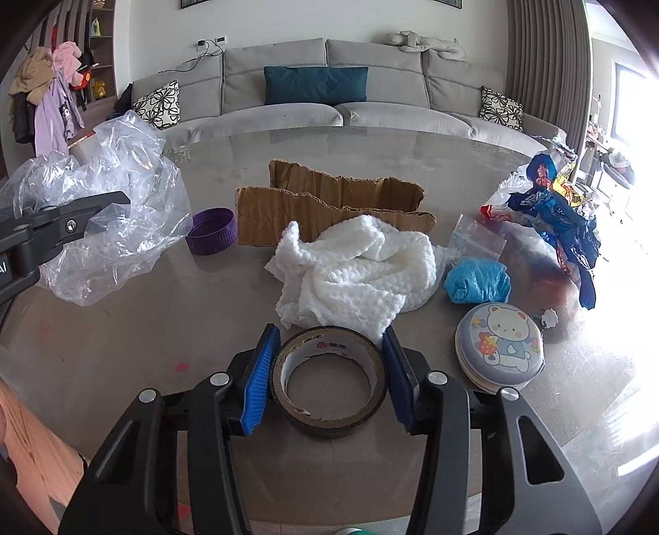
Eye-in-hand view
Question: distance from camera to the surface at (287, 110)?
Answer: about 103.6 cm

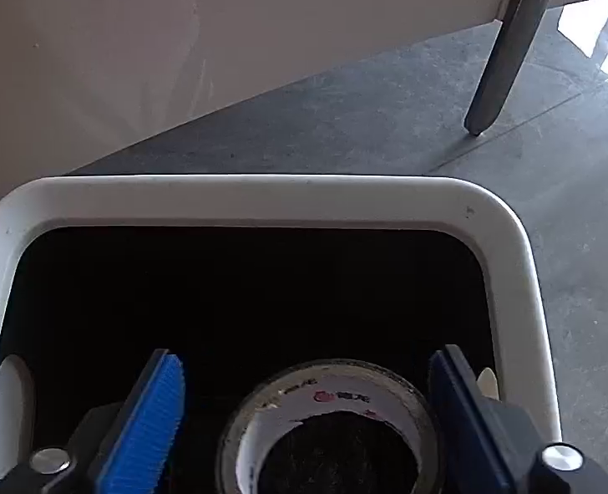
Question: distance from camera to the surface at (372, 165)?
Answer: about 54.9 cm

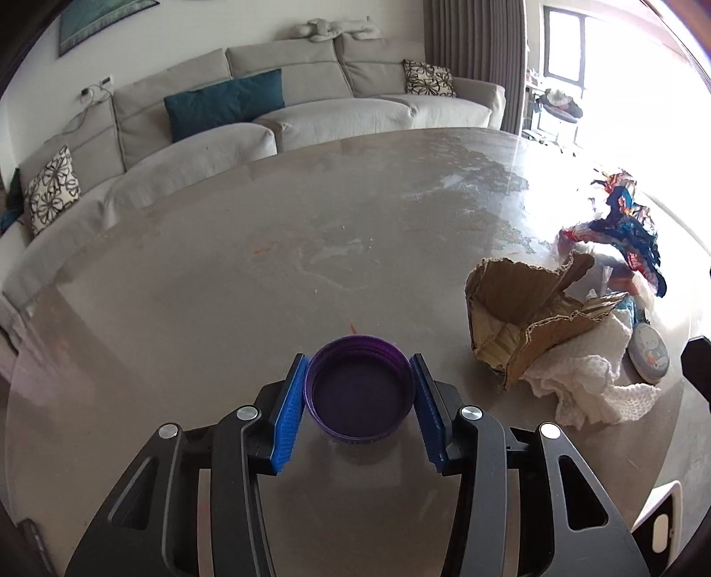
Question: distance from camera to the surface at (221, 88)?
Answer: about 95.2 cm

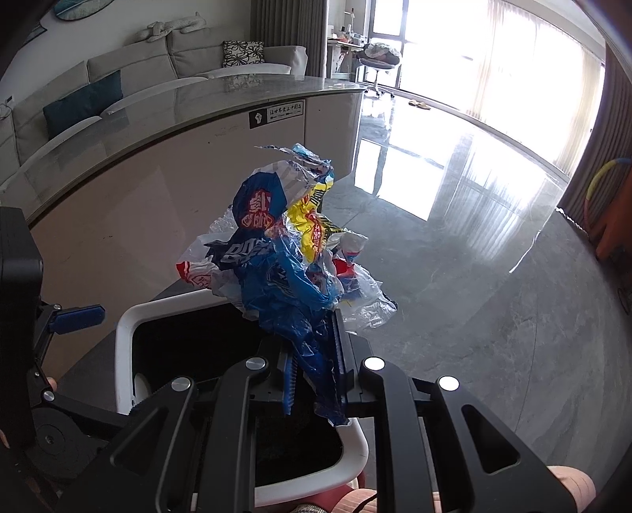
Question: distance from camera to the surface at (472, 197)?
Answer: about 97.1 cm

